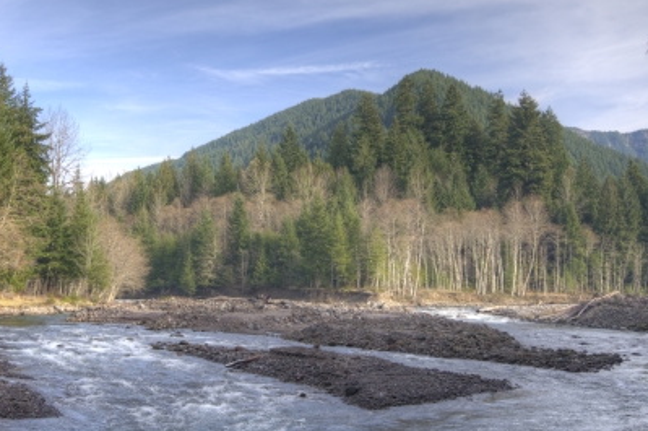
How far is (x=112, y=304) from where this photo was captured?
47.6 meters

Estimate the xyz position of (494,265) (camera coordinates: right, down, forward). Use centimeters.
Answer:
(2148, 632, 7844)

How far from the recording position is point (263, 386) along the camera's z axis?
57.8 feet

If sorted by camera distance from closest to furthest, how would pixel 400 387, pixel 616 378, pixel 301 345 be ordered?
pixel 400 387, pixel 616 378, pixel 301 345

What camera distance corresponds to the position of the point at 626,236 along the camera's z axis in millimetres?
86254

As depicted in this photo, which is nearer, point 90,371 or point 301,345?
point 90,371

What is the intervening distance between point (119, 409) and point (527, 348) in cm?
1877

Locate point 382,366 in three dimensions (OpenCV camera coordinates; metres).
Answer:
(1.89, 5.08, 20.36)

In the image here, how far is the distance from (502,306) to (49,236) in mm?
44892

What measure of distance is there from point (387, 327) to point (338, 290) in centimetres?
3618

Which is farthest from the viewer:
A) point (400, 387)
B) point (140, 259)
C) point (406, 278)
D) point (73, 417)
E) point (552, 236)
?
point (552, 236)

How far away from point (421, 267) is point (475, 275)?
903cm

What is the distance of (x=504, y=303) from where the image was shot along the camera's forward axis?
69542 millimetres

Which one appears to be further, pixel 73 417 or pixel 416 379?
pixel 416 379

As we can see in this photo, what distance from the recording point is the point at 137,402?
14732 millimetres

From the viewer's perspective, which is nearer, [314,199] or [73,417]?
[73,417]

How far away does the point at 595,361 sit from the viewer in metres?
23.8

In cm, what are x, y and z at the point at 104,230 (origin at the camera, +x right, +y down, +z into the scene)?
(-2073, 142, 5281)

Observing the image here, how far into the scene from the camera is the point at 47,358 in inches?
786

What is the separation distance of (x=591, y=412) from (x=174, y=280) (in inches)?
2506

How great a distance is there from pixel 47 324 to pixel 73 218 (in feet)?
61.5

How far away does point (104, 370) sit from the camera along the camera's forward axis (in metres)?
18.7

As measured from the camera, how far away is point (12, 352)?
20635 millimetres
